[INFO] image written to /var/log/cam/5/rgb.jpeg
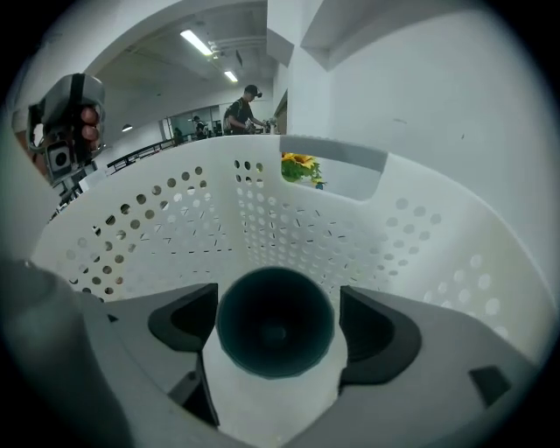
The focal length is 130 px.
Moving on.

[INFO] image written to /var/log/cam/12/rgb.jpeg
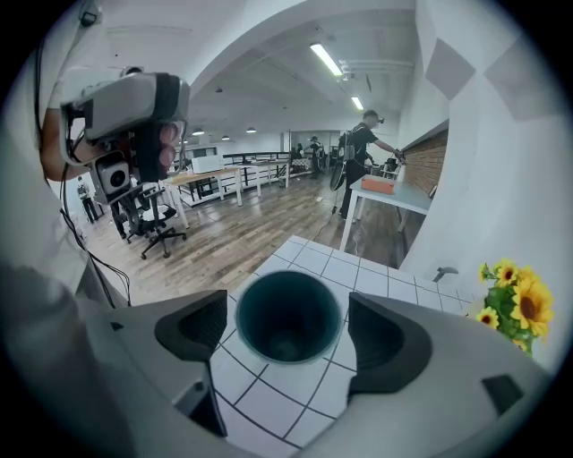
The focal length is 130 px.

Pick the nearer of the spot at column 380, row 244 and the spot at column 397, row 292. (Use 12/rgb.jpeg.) the spot at column 397, row 292
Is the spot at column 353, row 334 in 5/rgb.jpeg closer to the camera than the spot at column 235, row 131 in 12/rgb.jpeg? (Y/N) Y
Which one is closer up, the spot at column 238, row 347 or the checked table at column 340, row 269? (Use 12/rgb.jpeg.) the spot at column 238, row 347
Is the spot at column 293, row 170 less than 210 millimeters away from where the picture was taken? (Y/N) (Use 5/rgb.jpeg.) N
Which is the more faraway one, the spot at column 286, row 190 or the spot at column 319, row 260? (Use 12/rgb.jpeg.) the spot at column 286, row 190
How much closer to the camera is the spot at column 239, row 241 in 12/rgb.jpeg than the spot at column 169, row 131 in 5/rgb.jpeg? 2010 millimeters
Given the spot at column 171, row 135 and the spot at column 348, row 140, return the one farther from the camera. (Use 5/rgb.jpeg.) the spot at column 171, row 135
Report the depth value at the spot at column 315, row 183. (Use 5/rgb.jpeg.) 376 millimeters
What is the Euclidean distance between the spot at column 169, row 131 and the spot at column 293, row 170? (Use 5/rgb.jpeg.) 6358 millimeters
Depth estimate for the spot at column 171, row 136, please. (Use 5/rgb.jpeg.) 3681 millimeters
